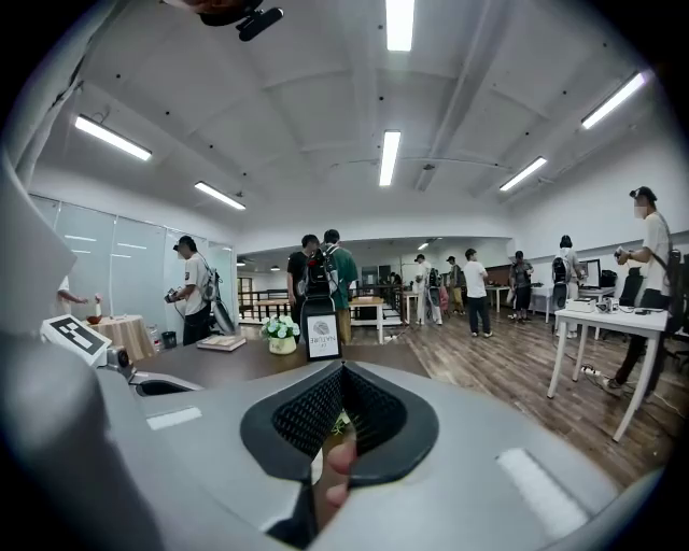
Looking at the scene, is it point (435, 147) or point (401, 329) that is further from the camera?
point (401, 329)

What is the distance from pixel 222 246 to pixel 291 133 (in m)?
3.348

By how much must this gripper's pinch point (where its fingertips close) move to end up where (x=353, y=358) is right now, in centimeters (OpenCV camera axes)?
(4.6, 28.7, 53.8)

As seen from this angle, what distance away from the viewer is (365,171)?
10.731 feet

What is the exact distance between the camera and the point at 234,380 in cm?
44.0

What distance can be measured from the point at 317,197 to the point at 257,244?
2.050 meters

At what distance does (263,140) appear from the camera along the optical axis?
2227 mm

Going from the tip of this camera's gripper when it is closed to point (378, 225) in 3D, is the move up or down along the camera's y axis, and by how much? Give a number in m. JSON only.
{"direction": "up", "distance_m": 1.334}

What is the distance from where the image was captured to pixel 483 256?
4.004m

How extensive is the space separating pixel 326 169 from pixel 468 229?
12.319ft

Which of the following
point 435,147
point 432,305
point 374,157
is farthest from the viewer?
point 432,305

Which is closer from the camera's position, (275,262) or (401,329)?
(401,329)

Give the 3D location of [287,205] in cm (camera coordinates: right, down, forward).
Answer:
(-150.0, -195.5, 397.2)

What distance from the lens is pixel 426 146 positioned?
2391mm

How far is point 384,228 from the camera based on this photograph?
375.0cm

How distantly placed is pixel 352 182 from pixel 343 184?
23.3 cm

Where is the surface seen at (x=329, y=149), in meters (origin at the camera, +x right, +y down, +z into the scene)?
(-0.279, -2.495, 2.636)

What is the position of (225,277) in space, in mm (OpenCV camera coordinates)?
(-3253, -40, 3873)

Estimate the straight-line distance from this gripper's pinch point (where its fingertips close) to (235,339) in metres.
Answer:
0.958

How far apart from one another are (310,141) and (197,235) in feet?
10.702

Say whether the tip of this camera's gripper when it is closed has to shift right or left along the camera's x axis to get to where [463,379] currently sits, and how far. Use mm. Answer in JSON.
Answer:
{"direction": "right", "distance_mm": 1248}

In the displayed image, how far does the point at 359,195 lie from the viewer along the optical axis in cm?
375.7

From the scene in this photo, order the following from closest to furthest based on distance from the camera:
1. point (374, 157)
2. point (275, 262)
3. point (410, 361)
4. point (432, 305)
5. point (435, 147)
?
point (410, 361), point (435, 147), point (374, 157), point (432, 305), point (275, 262)

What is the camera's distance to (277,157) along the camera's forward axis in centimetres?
272.1

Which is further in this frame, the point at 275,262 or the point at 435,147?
the point at 275,262

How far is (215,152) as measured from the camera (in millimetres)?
2180

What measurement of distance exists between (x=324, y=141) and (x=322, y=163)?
57.9cm
